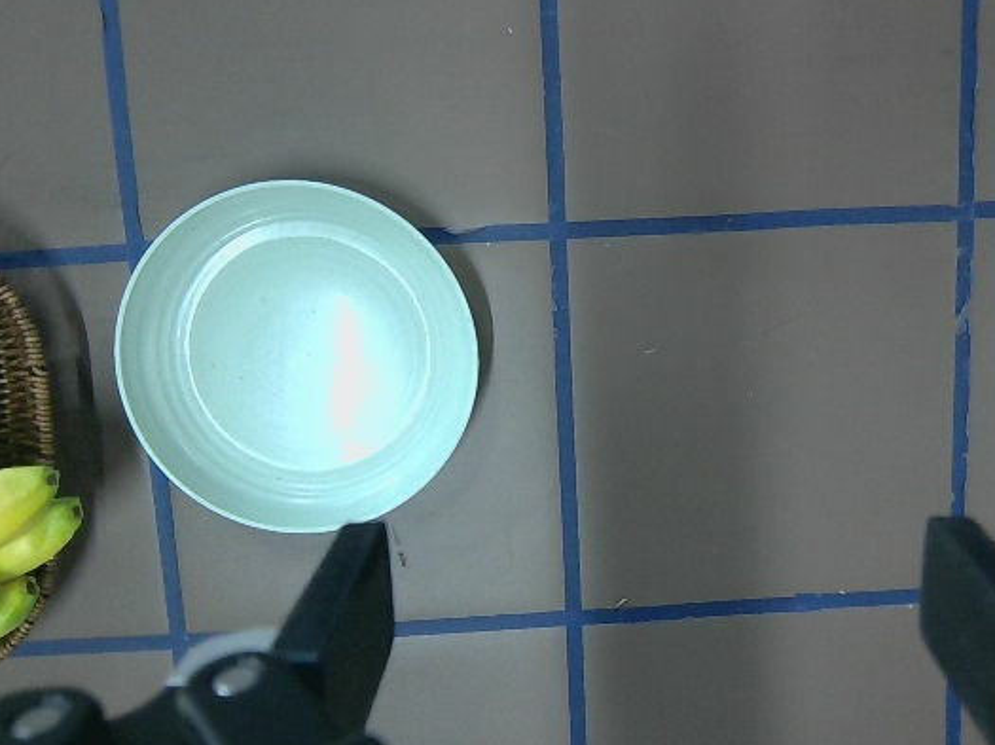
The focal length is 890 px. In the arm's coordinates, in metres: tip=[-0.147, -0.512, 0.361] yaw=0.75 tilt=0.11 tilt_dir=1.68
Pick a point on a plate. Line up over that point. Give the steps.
Plate: pixel (296, 353)
Going straight down, the gripper lands at: (586, 315)
Offset right in the picture ≈ -0.166 m
Offset up in the picture ≈ -0.018 m
Picture right, in the arm's axes = (cos(yaw), sin(yaw)) = (cos(0.75), sin(0.75)) = (0.732, 0.682)
Picture up, in the arm's axes = (-sin(yaw), cos(yaw)) = (-0.682, 0.732)
Move = offset right × picture right + offset up × picture up = -0.166 × (0.732, 0.682) + (-0.018) × (-0.682, 0.732) = (-0.109, -0.126) m
New position = tip + move = (-0.147, -0.512) + (-0.109, -0.126) = (-0.256, -0.638) m
Distance to move = √((-0.109)² + (-0.126)²) = 0.167 m
Lined up already (within 0.02 m)? 0.167 ≥ 0.02, so no
